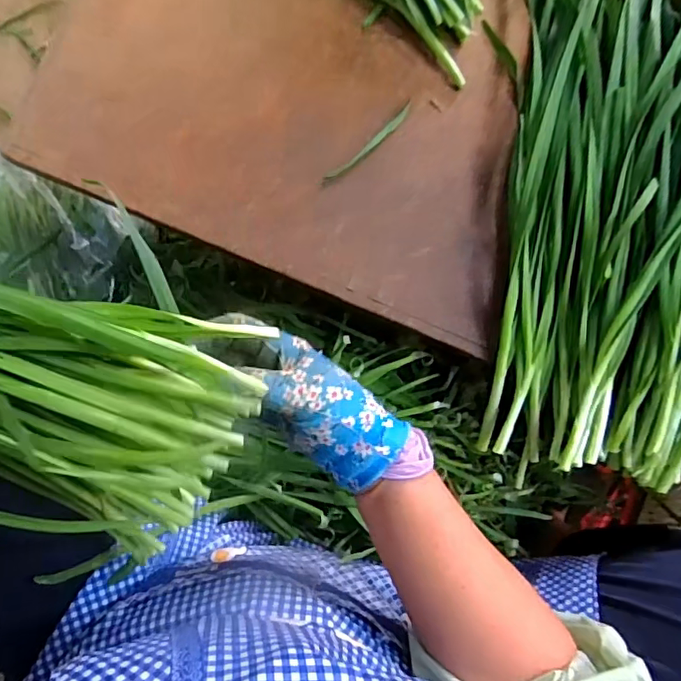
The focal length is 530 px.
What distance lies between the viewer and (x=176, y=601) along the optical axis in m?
0.326

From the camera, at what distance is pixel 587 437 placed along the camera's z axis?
41.5 cm

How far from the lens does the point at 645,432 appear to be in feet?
1.372

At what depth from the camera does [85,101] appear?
1.497ft

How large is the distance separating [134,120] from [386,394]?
1.051 ft

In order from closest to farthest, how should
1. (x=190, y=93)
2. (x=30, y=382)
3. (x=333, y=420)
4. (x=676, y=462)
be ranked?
1. (x=30, y=382)
2. (x=333, y=420)
3. (x=676, y=462)
4. (x=190, y=93)

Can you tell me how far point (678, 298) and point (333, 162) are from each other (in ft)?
0.941

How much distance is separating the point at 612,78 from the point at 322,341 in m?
0.319

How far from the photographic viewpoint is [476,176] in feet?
1.581

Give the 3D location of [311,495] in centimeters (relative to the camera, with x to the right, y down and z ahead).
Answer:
(-2.8, 14.5, 47.5)

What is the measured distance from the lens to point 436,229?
0.467m

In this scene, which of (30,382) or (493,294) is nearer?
(30,382)

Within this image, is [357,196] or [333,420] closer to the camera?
[333,420]

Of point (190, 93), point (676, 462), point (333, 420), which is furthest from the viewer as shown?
point (190, 93)

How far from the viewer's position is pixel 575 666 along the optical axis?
288 mm

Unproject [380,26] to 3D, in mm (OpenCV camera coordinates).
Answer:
(30, -262, 492)

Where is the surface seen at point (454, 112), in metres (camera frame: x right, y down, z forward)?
(0.094, -0.189, 0.489)

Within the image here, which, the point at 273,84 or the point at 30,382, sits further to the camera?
the point at 273,84

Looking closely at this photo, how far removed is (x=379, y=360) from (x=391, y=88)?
23.0 cm

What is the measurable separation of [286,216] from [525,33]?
0.846 ft

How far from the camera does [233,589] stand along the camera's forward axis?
327 millimetres

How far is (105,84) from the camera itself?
1.516ft

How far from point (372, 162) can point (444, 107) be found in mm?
79
